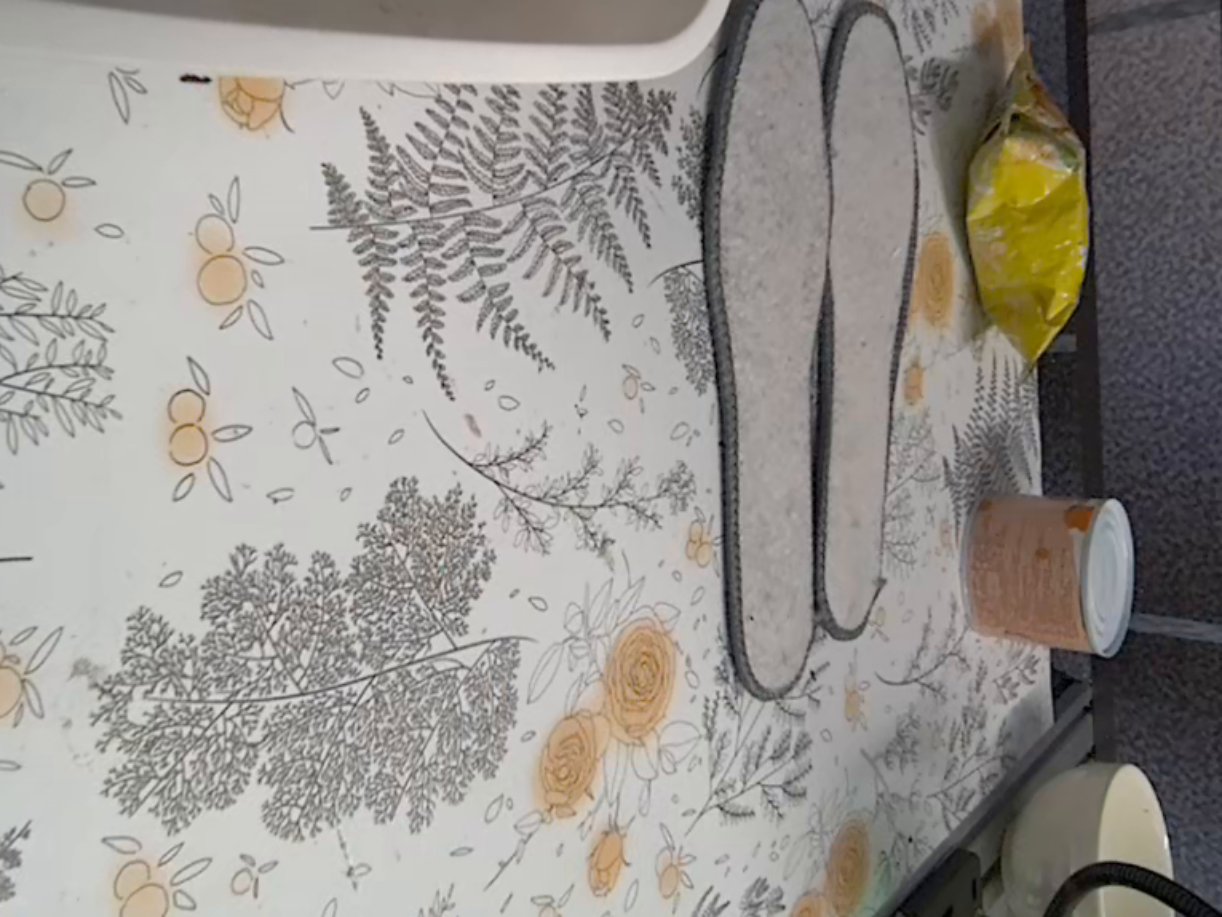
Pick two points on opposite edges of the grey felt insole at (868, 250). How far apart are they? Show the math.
Actual size ≈ 25.7 cm
Opposite edges: (861, 630), (873, 6)
Size in pixels = √((873 - 861)² + (630 - 6)²) = 624 px
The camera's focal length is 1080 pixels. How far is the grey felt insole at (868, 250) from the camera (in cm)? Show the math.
Distance from the camera = focal length · actual size / size in pixels = 1080 · 25.7 / 624 = 44.5 cm
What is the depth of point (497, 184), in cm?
31.9
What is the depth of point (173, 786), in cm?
24.4
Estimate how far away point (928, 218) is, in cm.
53.7
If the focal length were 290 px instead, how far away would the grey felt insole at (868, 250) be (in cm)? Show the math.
Distance from the camera = focal length · actual size / size in pixels = 290 · 25.7 / 624 = 11.9 cm
